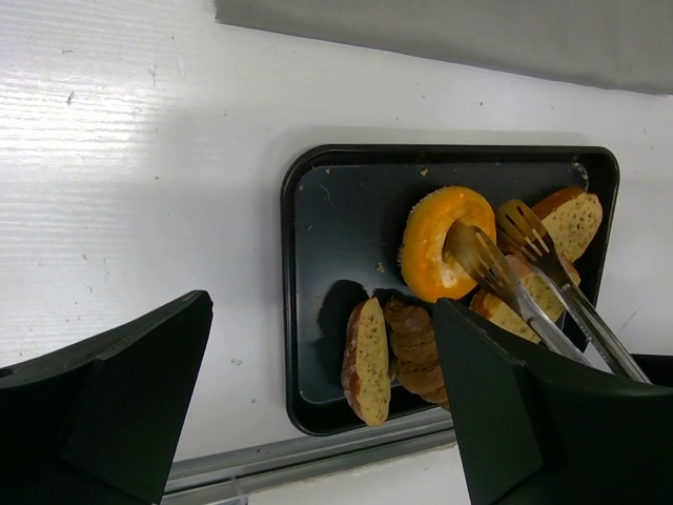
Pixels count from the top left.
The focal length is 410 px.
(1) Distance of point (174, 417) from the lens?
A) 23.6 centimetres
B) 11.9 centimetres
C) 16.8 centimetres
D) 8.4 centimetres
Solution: B)
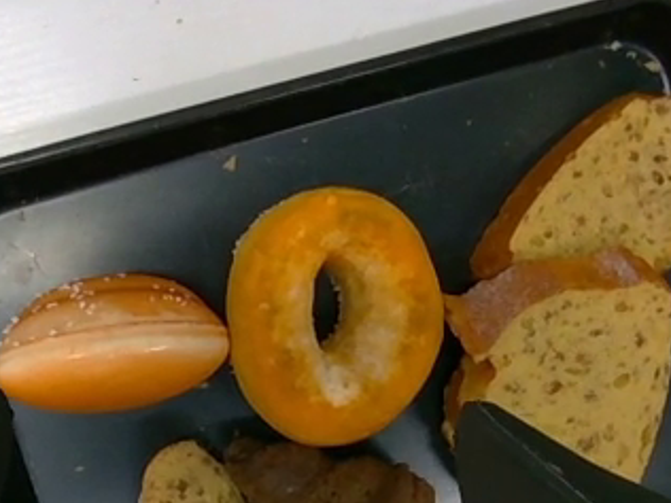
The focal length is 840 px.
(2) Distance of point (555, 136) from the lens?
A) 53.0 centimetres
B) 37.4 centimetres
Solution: B)
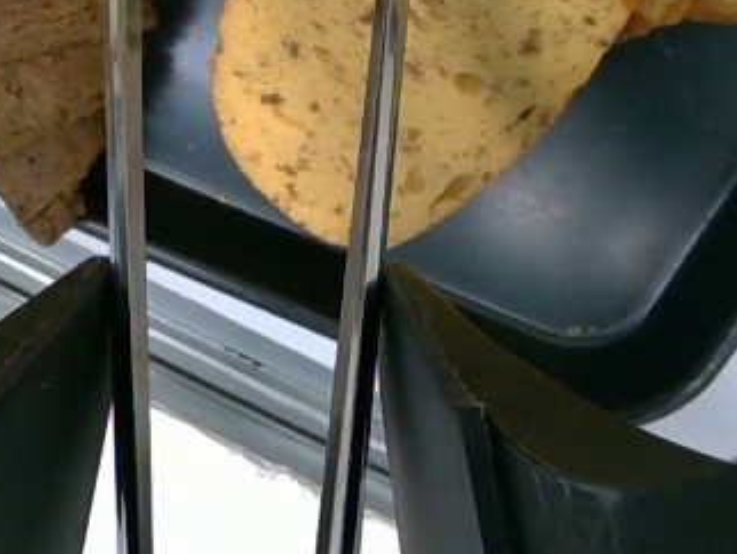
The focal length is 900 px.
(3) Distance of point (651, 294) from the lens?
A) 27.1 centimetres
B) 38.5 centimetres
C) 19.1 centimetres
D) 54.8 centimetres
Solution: A)
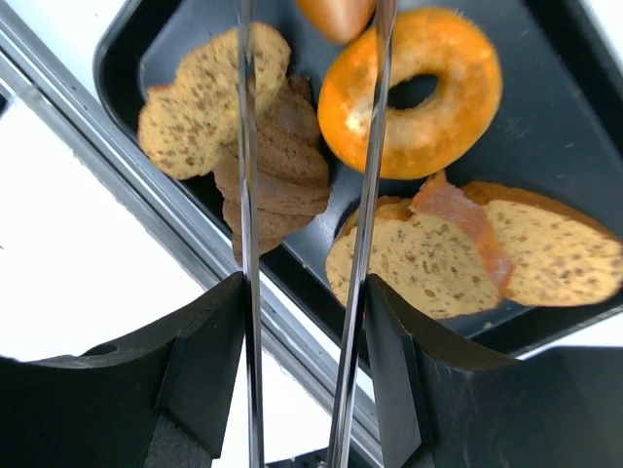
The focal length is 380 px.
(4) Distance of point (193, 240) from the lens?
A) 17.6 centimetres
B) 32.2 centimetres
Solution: B)
